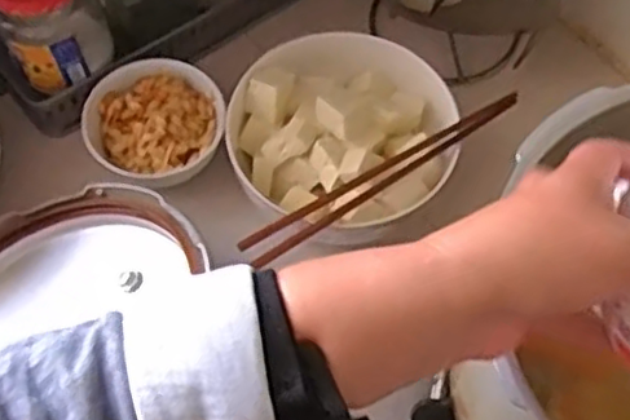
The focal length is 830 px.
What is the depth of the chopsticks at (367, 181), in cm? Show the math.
Edge pixels: (249, 263), (517, 93)
Real span ≈ 23.3 cm
Span in the image = √((517 - 249)² + (263 - 93)²) = 317 px
Depth = focal length × real span / span in the image = 830 × 23.3 / 317 = 61.0 cm
